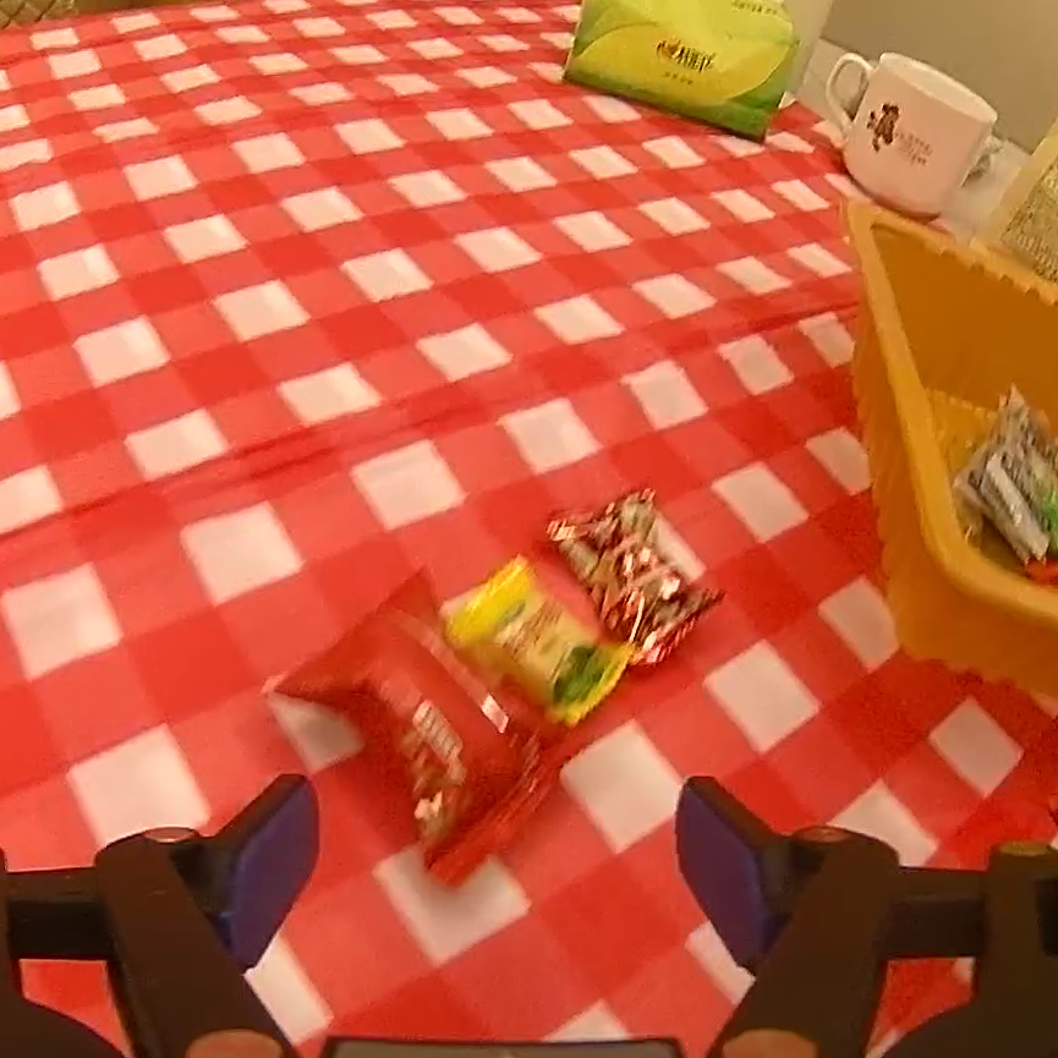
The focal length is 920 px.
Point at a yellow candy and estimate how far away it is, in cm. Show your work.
Position in the image: (535, 642)
Opposite edges: (471, 589), (602, 700)
Size in pixels = sqrt((602 - 471)^2 + (700 - 589)^2) = 172 px
Actual size: about 4.8 cm
Depth = focal length * actual size / size in pixels = 920 * 4.8 / 172 = 25.7 cm
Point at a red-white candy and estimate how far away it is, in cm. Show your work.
Position in the image: (632, 575)
Opposite edges: (594, 511), (678, 638)
Size in pixels = sqrt((678 - 594)^2 + (638 - 511)^2) = 152 px
Actual size: about 4.5 cm
Depth = focal length * actual size / size in pixels = 920 * 4.5 / 152 = 27.2 cm
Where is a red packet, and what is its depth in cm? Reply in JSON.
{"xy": [431, 734], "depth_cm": 20.6}
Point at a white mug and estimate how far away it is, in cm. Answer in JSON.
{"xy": [914, 129], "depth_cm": 47.3}
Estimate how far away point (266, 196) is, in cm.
37.7
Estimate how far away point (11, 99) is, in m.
0.405
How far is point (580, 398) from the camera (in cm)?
32.4
